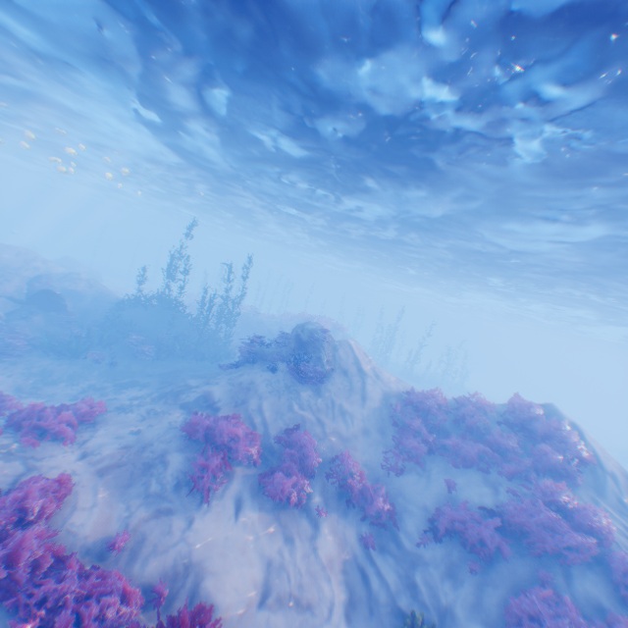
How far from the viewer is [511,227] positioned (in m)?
16.7

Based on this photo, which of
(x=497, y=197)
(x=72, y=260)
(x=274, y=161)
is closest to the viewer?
(x=497, y=197)

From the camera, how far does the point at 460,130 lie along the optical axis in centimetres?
1036

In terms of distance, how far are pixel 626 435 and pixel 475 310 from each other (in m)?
28.4

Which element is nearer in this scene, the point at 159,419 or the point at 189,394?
the point at 159,419

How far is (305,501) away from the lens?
945cm

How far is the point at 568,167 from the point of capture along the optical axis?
34.5 feet

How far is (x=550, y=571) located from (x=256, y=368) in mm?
11823

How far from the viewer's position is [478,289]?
37312 millimetres

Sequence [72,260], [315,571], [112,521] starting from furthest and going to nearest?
[72,260] > [315,571] > [112,521]

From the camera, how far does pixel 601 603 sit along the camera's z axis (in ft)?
24.7

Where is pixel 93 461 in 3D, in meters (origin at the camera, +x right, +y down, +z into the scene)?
(-6.28, 4.21, 8.95)

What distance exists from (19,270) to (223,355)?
1543 centimetres

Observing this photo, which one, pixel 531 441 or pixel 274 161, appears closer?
pixel 531 441

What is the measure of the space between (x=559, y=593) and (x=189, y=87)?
66.1 ft

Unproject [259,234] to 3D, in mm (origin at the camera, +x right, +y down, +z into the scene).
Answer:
(-7989, -11732, 46062)

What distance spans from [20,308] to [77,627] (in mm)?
18882

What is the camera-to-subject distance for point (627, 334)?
36.3m

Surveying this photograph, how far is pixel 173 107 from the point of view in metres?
14.9

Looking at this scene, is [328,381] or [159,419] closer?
[159,419]

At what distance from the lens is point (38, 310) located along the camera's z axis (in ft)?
59.3

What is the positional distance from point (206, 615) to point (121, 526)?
9.77ft

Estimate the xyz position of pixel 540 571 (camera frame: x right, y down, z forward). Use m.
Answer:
(5.80, 6.60, 8.05)
